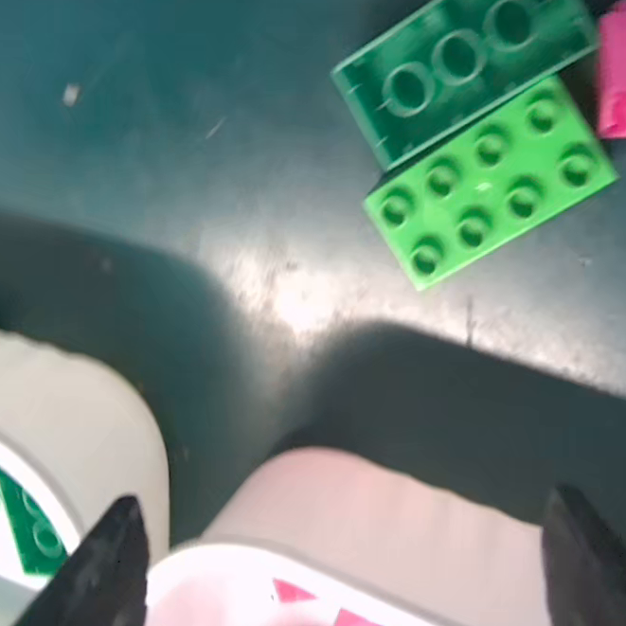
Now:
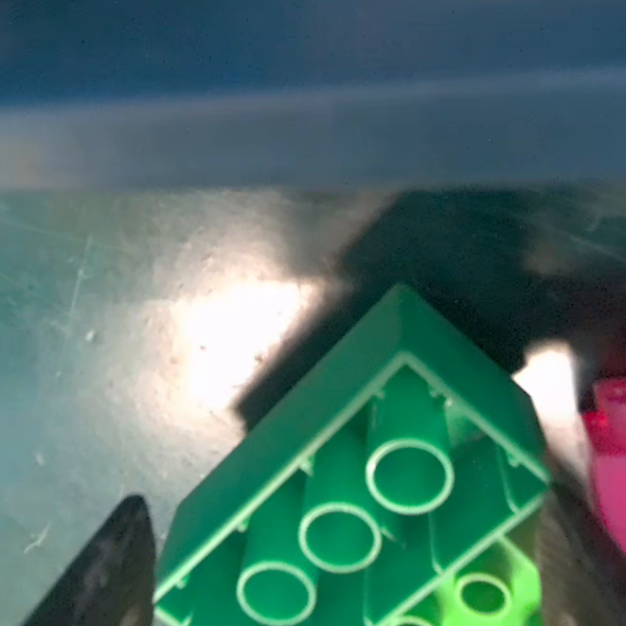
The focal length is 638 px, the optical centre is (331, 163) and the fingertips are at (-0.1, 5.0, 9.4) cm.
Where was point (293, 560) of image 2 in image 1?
[424, 67]
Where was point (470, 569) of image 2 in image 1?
[534, 98]
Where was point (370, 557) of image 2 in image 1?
[472, 76]
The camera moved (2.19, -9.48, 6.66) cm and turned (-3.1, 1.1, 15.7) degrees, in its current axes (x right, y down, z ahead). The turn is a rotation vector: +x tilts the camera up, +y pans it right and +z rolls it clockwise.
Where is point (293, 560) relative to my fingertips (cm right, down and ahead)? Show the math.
Match in image 1: (424, 67)
Lens distortion: small
With the camera's turn undone = (424, 67) rotated by (3.1, -1.1, -15.7) degrees = (378, 12)
Disparity in y = 12 − 560 = -548 px
Pixels from centre = 12 − 163 = -151 px
Depth = (focal length × move down − pixels from centre × move ahead) ÷ disparity = (638 × (-9.48) − (-151) × 6.66) ÷ (-548) = (-6048.24 − (-1005.66)) ÷ (-548) = -5042.58 ÷ (-548) = 9.2 cm
Right of the camera ≈ -0.6 cm
Down from the camera ≈ 5.4 cm
From the fingertips = (right, down, depth) − fingertips = (-0.6, 5.4, 9.2) − (-0.1, 5.0, 9.4) = (-0.5, 0.4, -0.2) cm
Is that point where the fingertips would close? yes
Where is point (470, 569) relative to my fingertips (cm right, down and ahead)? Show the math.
Match in image 1: (534, 98)
Lens distortion: small
With the camera's turn undone = (534, 98) rotated by (3.1, -1.1, -15.7) degrees = (493, 13)
Disparity in y = 13 − 569 = -556 px
Pixels from centre = 13 − 163 = -150 px
Depth = (focal length × move down − pixels from centre × move ahead) ÷ disparity = (638 × (-9.48) − (-150) × 6.66) ÷ (-556) = (-6048.24 − (-999)) ÷ (-556) = -5049.24 ÷ (-556) = 9.1 cm
Right of the camera ≈ 2.0 cm
Down from the camera ≈ 5.4 cm
From the fingertips = (right, down, depth) − fingertips = (2.0, 5.4, 9.1) − (-0.1, 5.0, 9.4) = (2.1, 0.4, -0.3) cm
Is that point where the fingertips would close? maybe
